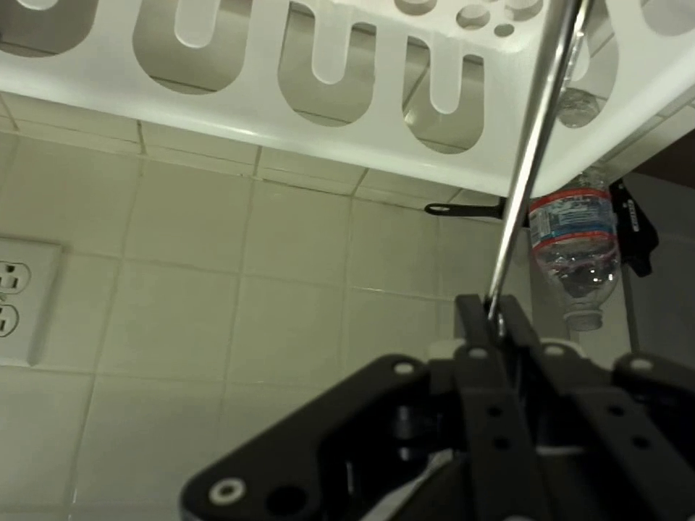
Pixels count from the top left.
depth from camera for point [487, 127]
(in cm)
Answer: approximately 37.0 centimetres
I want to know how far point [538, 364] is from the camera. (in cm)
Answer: approximately 12.1 centimetres
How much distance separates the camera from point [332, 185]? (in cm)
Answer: approximately 63.1 centimetres
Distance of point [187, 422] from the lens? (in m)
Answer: approximately 0.522 metres
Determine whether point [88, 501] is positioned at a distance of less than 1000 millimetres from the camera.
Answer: yep
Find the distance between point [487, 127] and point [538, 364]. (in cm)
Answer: approximately 28.1 centimetres
